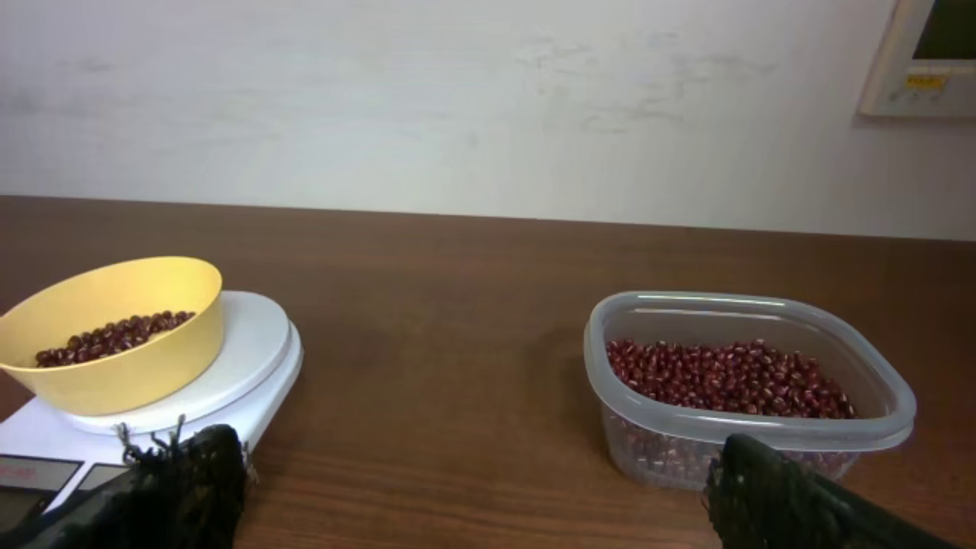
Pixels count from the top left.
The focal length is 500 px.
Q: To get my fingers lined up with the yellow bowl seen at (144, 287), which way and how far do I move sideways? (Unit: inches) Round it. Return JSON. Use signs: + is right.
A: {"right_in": -10}
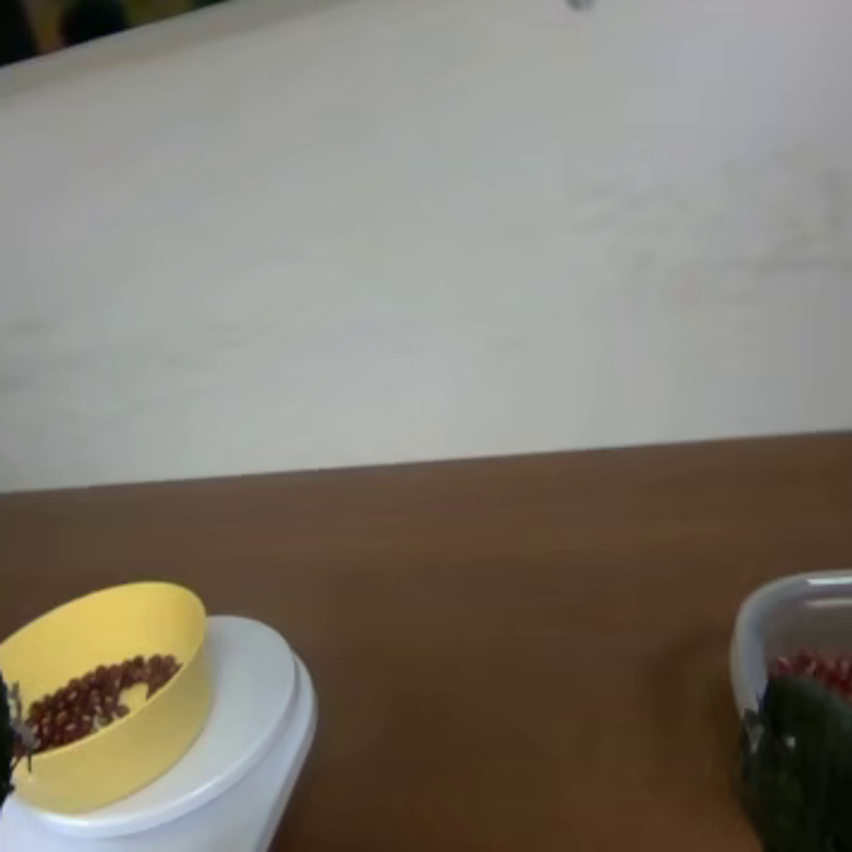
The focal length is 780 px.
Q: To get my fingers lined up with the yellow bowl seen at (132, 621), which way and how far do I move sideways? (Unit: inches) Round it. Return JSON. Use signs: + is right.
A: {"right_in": -5}
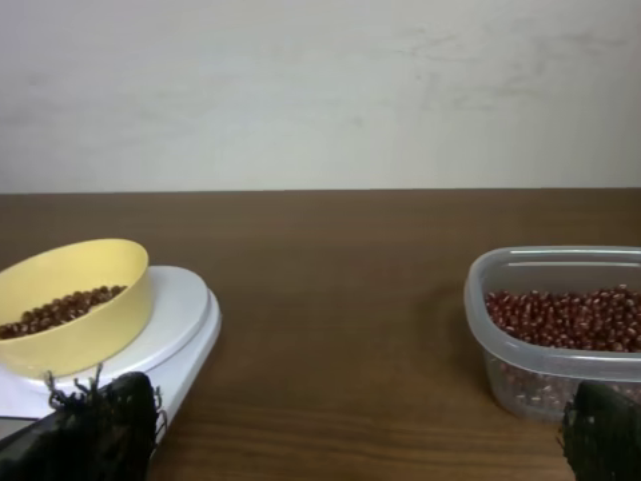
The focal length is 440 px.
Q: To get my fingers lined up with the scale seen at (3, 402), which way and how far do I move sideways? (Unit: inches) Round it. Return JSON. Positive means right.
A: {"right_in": -10}
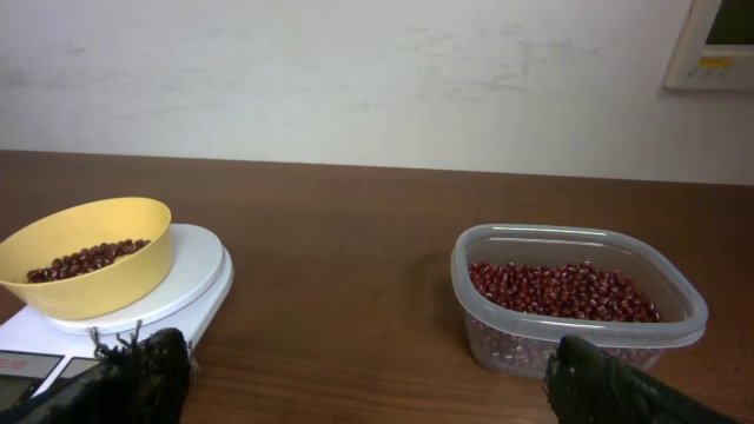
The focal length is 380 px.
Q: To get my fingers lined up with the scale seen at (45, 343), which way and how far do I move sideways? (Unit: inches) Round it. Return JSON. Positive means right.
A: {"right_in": -10}
